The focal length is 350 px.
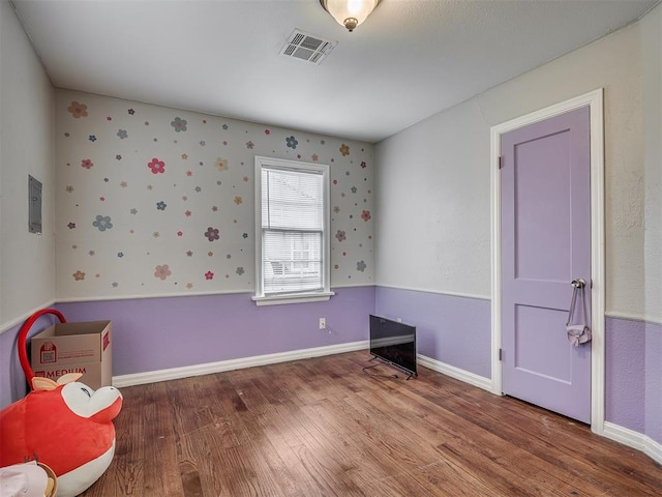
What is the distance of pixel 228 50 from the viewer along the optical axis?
7.94ft

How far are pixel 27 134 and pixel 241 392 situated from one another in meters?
2.41

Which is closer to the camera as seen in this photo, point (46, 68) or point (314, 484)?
point (314, 484)

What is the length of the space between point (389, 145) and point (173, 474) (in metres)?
3.69

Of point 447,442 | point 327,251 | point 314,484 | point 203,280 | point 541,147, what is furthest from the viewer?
point 327,251

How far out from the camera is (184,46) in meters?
2.37

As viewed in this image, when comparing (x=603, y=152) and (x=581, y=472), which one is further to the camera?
(x=603, y=152)

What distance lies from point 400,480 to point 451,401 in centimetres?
113

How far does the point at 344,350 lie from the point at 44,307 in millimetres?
2880

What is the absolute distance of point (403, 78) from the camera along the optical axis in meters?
2.80

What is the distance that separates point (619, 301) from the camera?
7.23ft

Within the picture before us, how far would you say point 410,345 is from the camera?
3350mm

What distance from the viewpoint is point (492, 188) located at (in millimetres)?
2959

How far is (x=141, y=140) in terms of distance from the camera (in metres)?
3.25

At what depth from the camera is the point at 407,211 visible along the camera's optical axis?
393 cm

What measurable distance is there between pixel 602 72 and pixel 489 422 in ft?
7.97

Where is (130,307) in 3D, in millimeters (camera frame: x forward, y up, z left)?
(3189, -527, 1804)

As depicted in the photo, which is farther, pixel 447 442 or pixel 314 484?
pixel 447 442

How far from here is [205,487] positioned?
181 centimetres

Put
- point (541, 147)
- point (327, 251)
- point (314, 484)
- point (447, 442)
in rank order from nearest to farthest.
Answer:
point (314, 484), point (447, 442), point (541, 147), point (327, 251)

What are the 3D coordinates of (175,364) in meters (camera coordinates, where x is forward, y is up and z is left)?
(3.35, -1.10, 1.47)

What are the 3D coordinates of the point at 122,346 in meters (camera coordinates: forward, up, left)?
(3.15, -0.87, 1.86)

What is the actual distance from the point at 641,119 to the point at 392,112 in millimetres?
1949
